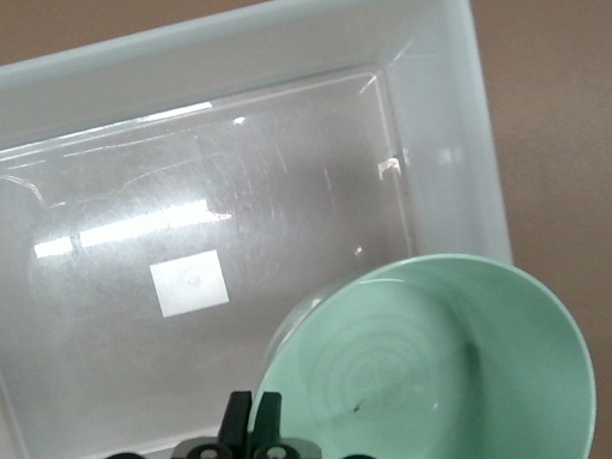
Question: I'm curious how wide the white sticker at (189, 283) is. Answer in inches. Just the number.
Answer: 1.7

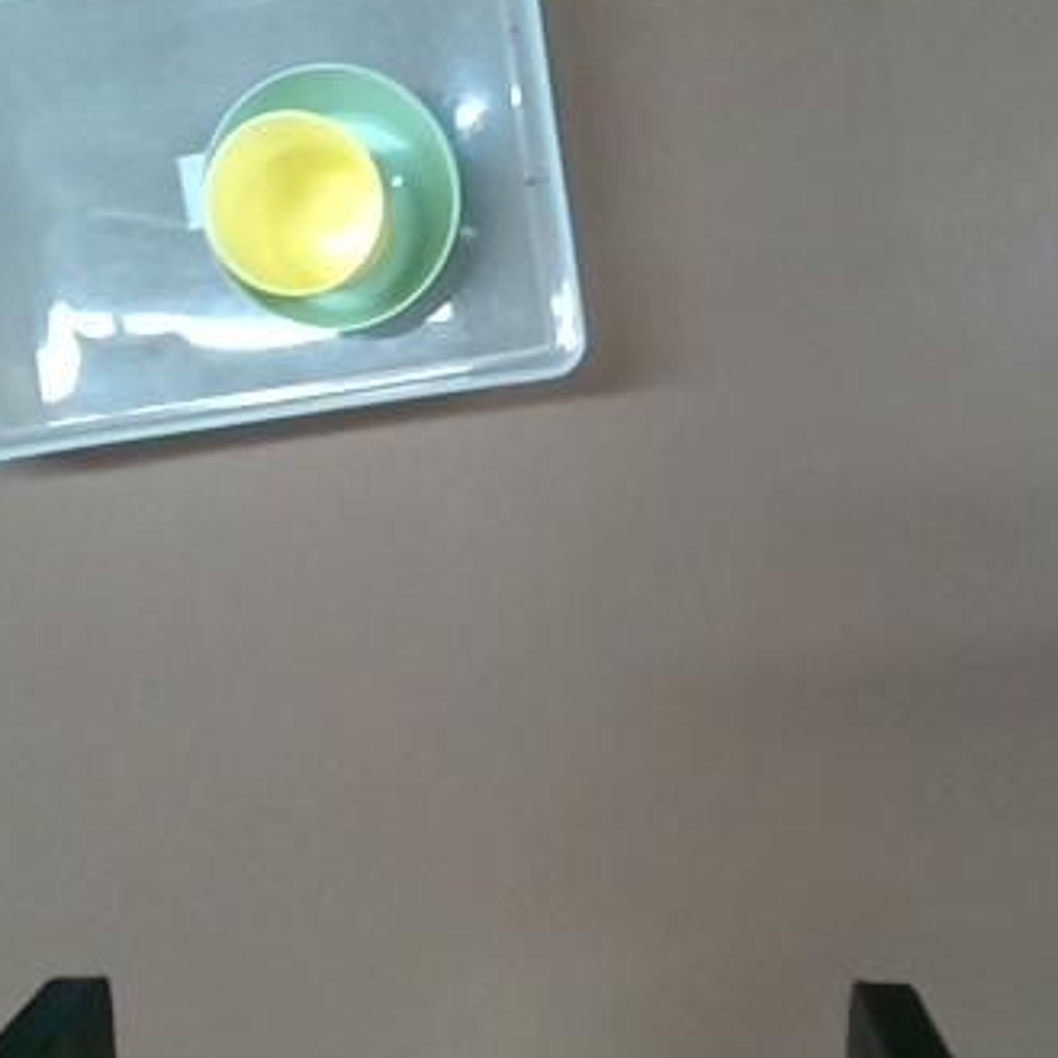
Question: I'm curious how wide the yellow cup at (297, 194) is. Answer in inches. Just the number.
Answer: 3.0

